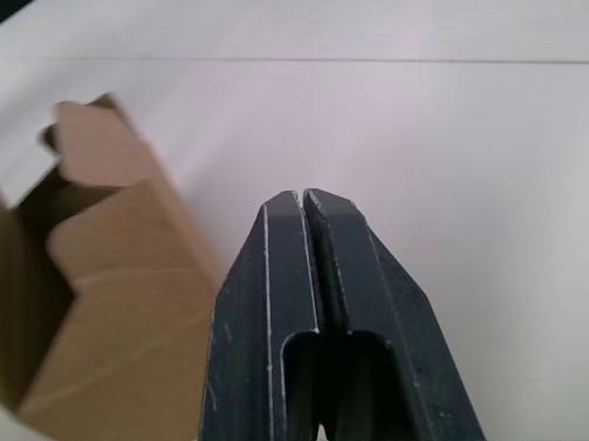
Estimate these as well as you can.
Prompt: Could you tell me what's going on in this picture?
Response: A dark two-fingered gripper with worn, scratched edges points forward with its fingers closed together. To its left is an open brown cardboard box, slightly out of focus, with its flaps spread. The rest of the view is mostly a bare white surface.

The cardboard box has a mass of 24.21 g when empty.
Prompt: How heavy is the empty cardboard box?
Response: The empty cardboard box has a mass of 24.21 g.

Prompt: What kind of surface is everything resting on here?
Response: It is a smooth, plain white surface with a thin dark line running across it near the top.

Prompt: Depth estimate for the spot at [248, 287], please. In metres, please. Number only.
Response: 0.066

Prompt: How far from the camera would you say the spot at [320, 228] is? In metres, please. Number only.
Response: 0.077

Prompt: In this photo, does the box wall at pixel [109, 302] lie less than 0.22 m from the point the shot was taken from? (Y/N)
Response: Y

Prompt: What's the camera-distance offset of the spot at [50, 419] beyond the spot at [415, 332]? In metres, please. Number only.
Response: 0.044

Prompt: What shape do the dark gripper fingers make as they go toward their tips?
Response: A tapered wedge

